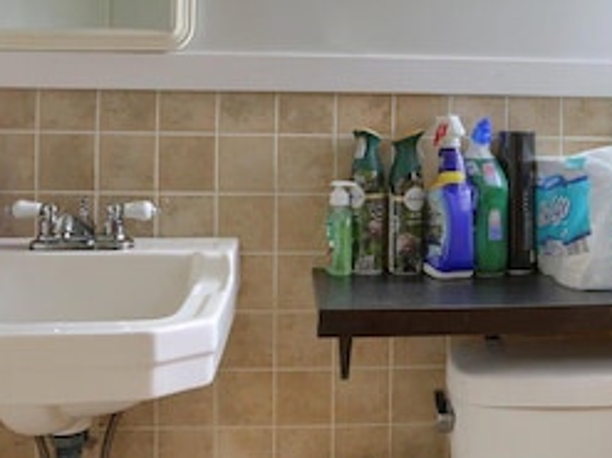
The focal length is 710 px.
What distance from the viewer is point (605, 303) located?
110cm

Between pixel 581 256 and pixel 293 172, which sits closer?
pixel 581 256

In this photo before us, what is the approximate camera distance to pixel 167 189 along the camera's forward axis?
4.79ft

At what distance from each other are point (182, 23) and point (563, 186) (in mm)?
801

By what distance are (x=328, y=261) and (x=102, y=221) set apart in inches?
17.6

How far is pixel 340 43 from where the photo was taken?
4.62 ft

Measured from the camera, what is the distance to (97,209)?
4.82ft

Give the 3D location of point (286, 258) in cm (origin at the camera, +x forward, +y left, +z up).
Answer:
(146, 3, -5)

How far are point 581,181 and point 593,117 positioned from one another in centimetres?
25

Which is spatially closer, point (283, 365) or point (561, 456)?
point (561, 456)

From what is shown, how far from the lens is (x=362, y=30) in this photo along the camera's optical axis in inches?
55.3

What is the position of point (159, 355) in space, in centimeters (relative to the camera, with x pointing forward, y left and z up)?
(103, 19, -17)

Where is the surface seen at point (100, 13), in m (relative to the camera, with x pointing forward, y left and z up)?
(1.42, 0.39, 0.43)

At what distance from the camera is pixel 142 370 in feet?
3.40

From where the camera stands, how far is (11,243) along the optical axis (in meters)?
1.48

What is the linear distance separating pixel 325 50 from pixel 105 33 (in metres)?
0.43

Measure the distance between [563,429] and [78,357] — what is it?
768 mm

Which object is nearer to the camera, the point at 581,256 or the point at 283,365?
the point at 581,256

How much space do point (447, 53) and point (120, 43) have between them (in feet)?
2.13

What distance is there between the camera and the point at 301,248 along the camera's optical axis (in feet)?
4.77

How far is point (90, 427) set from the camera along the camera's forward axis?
142 cm
